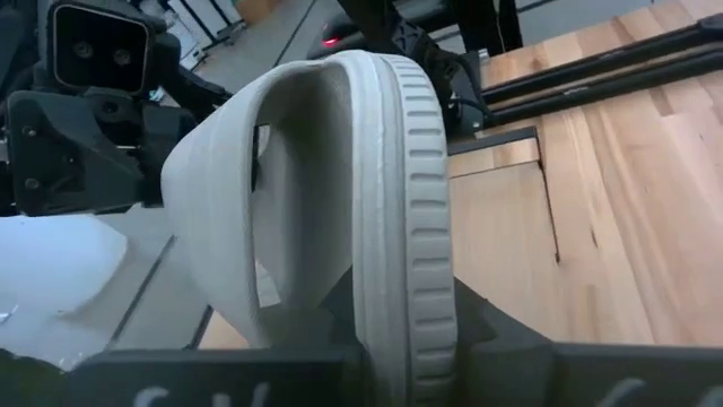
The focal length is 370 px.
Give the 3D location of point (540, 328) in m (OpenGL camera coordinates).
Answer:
(0.167, -0.112, -0.333)

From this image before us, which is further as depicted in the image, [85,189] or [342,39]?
[342,39]

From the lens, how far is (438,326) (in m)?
0.068

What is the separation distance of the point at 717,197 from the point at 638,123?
0.399 feet

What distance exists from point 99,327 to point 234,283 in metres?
2.847

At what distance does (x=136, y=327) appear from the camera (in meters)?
2.150

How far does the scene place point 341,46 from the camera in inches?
31.91

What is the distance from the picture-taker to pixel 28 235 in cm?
244.5

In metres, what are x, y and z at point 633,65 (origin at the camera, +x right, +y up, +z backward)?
(0.356, 0.182, -0.468)

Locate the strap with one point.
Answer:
[226, 193]

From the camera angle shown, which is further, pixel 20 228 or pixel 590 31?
pixel 20 228

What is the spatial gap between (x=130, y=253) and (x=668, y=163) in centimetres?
319.4

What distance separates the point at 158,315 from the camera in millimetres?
2108

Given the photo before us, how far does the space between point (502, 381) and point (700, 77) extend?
1.801 ft

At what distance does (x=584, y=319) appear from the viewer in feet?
1.054

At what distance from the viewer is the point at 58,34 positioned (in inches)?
7.76

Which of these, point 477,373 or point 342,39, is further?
point 342,39

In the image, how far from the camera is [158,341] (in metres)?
1.958
